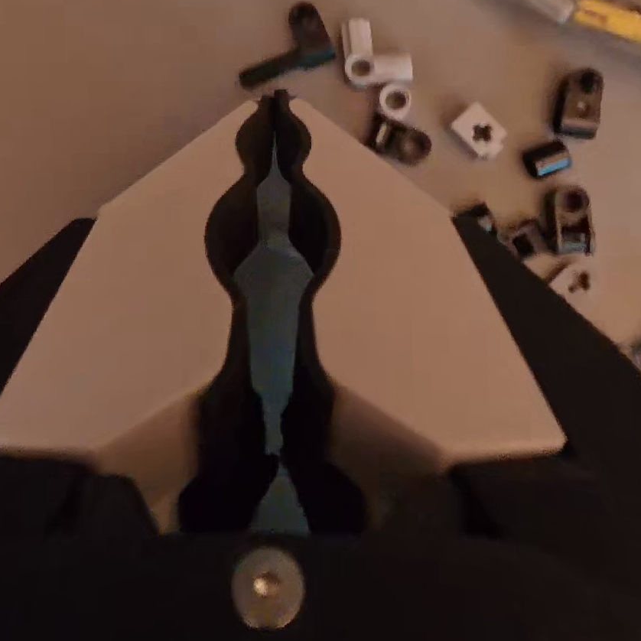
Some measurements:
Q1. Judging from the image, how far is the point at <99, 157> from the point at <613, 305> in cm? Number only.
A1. 12.7

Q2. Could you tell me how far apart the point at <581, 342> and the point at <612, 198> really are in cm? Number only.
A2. 7.6

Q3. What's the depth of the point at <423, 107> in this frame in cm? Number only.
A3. 14.2

